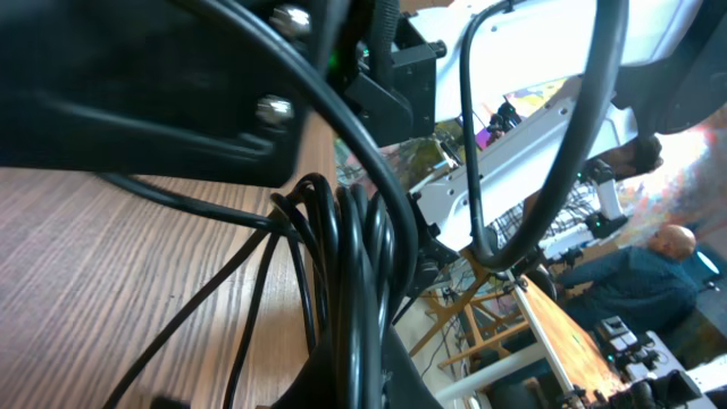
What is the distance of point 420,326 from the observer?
7.699 feet

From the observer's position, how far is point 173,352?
26.8 cm

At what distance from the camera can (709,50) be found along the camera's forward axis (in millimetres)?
250

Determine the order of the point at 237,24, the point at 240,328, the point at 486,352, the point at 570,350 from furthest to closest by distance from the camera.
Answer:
the point at 486,352 → the point at 570,350 → the point at 240,328 → the point at 237,24

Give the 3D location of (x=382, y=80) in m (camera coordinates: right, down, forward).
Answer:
(0.010, -0.070, 0.206)

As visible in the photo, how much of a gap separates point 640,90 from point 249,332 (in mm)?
382

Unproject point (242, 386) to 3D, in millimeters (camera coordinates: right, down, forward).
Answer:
(-98, 146, 294)

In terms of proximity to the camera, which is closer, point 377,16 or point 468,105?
point 377,16

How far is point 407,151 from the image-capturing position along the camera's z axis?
258.6 centimetres

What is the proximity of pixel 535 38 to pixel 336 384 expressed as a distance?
0.246 meters

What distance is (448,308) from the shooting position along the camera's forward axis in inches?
93.21

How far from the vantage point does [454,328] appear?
2.667 metres

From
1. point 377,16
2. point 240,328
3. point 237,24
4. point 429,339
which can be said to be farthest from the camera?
point 429,339

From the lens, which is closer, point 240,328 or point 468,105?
point 468,105

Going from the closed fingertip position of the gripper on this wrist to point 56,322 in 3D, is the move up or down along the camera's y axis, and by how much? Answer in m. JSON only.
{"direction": "down", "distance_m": 0.038}

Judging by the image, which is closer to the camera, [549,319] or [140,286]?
[140,286]

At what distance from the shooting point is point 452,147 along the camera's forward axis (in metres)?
2.446

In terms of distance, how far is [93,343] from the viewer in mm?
231

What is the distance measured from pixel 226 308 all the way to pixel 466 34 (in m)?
0.288

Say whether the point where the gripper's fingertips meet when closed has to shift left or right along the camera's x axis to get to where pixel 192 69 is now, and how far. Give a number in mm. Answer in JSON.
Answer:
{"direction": "left", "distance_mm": 29}

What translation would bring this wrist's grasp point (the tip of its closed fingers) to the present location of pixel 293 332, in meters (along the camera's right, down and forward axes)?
(-0.071, 0.095, 0.280)

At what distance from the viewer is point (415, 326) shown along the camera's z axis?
2302 millimetres

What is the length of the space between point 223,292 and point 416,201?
8.10 inches

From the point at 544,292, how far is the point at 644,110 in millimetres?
1833

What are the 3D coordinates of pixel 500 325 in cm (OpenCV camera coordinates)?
(95.3, 84.0, 257.3)

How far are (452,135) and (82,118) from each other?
250.7 cm

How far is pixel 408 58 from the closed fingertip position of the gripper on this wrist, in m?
0.168
